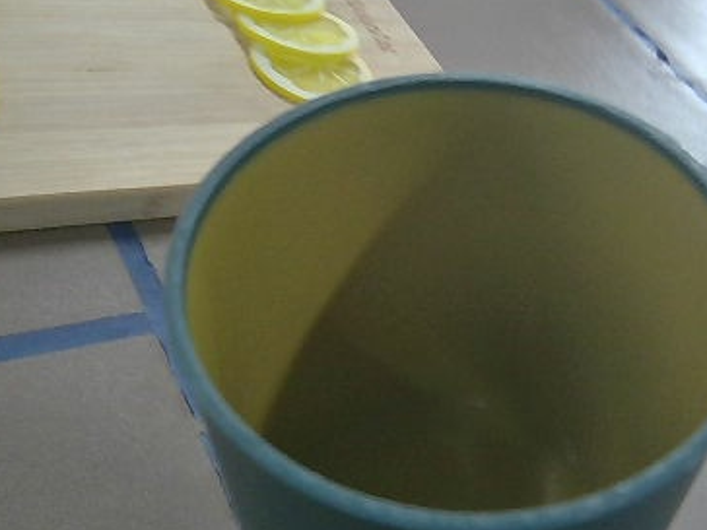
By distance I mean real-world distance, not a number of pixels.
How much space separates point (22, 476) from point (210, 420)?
7.07 inches

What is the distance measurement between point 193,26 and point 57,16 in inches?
2.37

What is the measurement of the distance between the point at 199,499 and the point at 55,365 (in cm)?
6.4

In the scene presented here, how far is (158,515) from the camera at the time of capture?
0.868ft

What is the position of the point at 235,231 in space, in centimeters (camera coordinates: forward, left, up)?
(13.7, 1.8, 0.5)

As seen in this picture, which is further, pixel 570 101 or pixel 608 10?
pixel 608 10

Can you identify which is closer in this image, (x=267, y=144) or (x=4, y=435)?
(x=267, y=144)

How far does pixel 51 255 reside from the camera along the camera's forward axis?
0.32 metres

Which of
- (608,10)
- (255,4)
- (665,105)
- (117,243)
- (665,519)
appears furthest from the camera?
(608,10)

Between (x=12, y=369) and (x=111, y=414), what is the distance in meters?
0.03

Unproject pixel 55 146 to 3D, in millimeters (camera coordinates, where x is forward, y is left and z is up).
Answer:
(337, 110, 44)

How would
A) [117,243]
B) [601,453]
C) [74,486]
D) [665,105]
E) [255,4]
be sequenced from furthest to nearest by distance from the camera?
1. [665,105]
2. [255,4]
3. [117,243]
4. [74,486]
5. [601,453]

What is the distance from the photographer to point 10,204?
313 mm

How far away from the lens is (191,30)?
16.43 inches

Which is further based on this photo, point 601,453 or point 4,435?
point 4,435

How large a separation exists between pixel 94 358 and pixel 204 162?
9.6 cm

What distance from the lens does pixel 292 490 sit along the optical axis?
0.10 meters

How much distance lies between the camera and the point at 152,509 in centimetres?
26.6

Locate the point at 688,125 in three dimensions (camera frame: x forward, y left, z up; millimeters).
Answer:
(537, -201, 84)

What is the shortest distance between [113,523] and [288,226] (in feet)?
0.49

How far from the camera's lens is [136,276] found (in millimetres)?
326

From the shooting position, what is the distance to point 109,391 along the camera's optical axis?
0.948ft

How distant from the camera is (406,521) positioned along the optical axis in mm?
93
